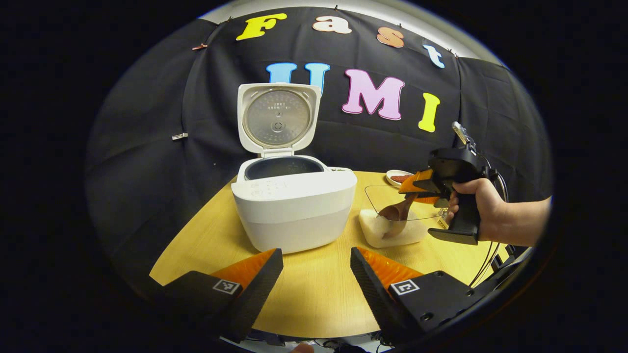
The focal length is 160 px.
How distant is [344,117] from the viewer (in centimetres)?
74.5

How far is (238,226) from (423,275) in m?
0.421

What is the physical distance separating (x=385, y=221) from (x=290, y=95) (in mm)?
439

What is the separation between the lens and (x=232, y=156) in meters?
0.795

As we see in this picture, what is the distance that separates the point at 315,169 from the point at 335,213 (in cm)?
19.2

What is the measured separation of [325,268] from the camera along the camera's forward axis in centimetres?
28.1

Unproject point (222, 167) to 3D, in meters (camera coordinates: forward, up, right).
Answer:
(0.807, 0.088, -0.534)

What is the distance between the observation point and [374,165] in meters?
0.868

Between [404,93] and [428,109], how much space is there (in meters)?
0.205

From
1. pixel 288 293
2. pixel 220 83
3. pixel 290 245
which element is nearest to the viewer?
pixel 288 293

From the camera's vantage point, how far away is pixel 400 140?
799mm

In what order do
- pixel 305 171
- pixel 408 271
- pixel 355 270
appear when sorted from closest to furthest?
pixel 408 271, pixel 355 270, pixel 305 171

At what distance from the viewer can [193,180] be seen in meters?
0.753

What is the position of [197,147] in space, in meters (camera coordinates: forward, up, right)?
(0.702, 0.217, -0.666)

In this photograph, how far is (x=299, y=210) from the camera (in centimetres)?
24.7

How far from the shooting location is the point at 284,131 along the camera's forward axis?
458 millimetres

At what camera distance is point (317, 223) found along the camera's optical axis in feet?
0.908

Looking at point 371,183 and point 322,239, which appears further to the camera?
point 371,183

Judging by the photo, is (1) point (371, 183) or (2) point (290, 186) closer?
(2) point (290, 186)

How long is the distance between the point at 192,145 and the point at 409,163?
1319 millimetres

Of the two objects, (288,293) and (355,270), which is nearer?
(355,270)

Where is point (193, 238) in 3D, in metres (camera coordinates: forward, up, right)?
(0.294, -0.173, -0.318)

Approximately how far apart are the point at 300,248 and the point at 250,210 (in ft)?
0.493
